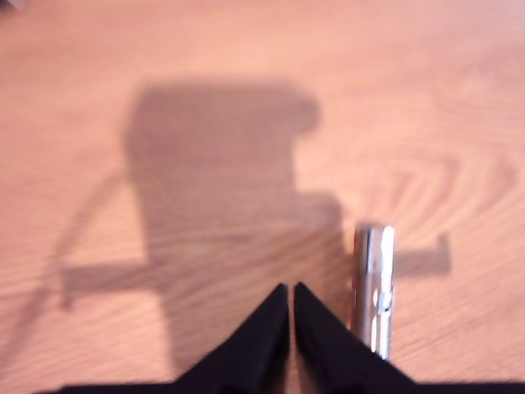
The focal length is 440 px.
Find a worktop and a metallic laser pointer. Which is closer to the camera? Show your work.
Worktop: pixel (462, 99), depth ≈ 23.4 cm
Metallic laser pointer: pixel (374, 288), depth ≈ 20.2 cm
Comparison: 20.2 < 23.4
Closer to the camera: metallic laser pointer
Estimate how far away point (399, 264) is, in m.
0.219
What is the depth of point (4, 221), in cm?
21.3
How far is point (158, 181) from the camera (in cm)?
21.9
